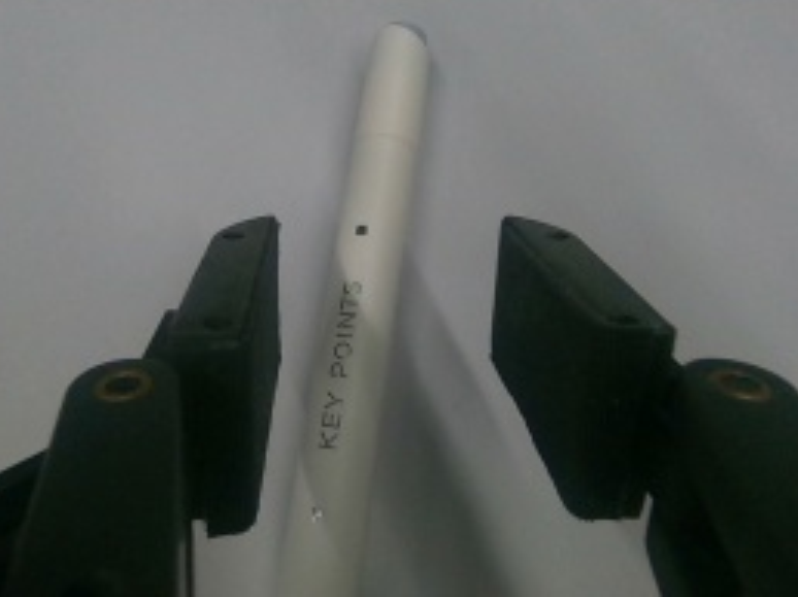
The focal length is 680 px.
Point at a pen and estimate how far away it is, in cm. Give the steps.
Pixel: (378, 211)
Opposite edges: (323, 307), (393, 319)
Size in the image = sqrt((393 - 323)^2 + (319 - 307)^2) = 71 px
Physical size ≈ 1.3 cm
Distance = focal length * physical size / size in the image = 680 * 1.3 / 71 = 12.5 cm
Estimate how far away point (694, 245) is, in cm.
13.1
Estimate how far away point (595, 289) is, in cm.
7.7
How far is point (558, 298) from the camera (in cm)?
7.8
